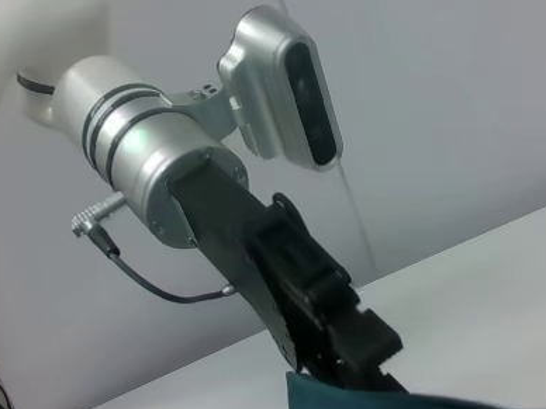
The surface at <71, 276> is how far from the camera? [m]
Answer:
0.821 metres.
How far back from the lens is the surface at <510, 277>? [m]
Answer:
0.736 metres.
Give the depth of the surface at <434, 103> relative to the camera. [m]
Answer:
0.901 metres.
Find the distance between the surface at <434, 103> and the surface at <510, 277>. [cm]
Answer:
23.9 centimetres.
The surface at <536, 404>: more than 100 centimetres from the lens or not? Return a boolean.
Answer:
False
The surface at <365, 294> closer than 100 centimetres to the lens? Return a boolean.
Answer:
True
